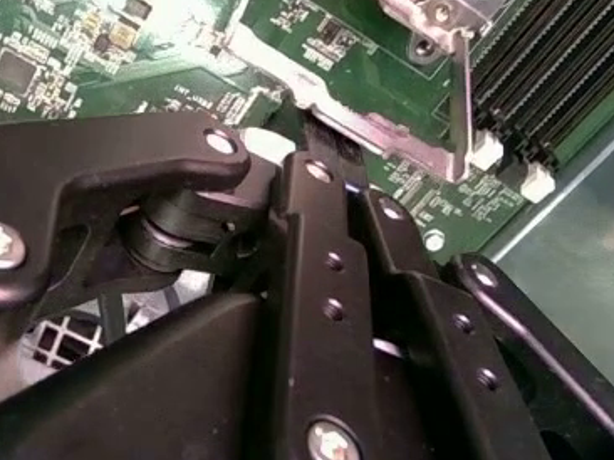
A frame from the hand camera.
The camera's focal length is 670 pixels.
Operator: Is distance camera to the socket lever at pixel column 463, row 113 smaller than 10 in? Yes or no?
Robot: Yes.
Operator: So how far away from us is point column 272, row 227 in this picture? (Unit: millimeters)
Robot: Roughly 110 mm.
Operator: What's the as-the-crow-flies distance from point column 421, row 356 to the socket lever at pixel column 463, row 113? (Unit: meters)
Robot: Roughly 0.112 m.
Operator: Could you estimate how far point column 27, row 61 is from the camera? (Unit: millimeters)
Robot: Roughly 195 mm.
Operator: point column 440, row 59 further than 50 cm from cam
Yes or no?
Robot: No.
